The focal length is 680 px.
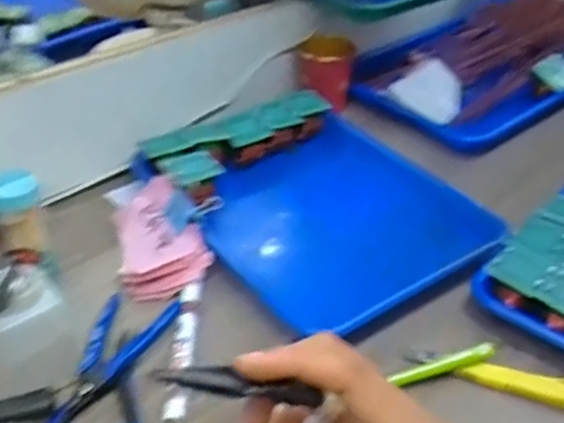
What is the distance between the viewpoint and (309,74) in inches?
33.97

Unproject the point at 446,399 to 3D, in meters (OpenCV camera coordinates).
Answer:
(0.126, 0.143, 0.522)

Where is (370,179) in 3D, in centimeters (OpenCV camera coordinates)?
(9.8, -3.6, 75.9)

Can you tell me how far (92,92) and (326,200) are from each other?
36.7 cm

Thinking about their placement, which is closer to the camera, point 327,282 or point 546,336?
point 546,336

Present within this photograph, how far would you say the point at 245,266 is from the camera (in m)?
0.689

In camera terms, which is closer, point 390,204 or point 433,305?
point 433,305

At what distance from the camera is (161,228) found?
2.096 ft

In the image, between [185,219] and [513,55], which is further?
[513,55]

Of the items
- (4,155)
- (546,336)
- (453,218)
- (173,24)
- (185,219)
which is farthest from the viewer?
(4,155)

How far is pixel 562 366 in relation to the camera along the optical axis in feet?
1.782

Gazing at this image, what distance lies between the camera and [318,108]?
809 millimetres

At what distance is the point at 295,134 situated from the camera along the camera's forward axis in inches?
31.50

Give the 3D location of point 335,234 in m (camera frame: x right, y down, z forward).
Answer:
(0.058, 0.025, 0.746)

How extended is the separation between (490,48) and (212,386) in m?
0.832

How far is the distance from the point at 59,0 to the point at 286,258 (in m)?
0.682

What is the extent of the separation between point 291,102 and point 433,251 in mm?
236

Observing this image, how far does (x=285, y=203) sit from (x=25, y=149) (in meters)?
0.427

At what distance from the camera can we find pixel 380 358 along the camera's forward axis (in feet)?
2.001

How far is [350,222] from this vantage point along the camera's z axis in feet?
2.459

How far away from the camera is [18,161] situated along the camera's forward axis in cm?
96.9

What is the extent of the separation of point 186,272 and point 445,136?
42.2cm

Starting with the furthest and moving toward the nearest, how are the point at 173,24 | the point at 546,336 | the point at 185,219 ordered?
the point at 173,24 → the point at 185,219 → the point at 546,336
